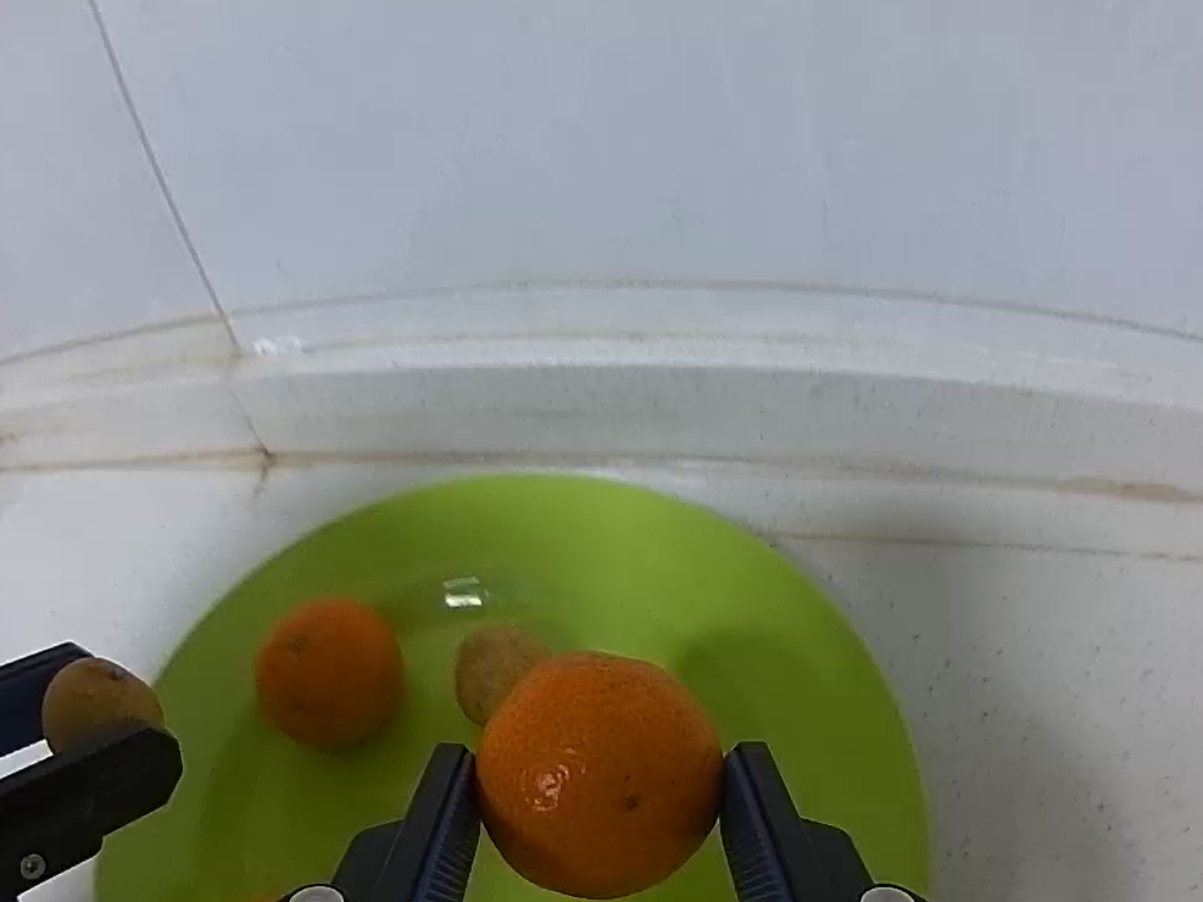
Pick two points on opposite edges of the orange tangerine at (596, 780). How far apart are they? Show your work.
True size ≈ 3.8 cm
Opposite edges: (577, 897), (617, 656)
Size in pixels = √((617 - 577)² + (897 - 656)²) = 244 px
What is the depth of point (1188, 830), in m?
0.15
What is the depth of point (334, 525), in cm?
22.9
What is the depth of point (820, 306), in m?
0.21
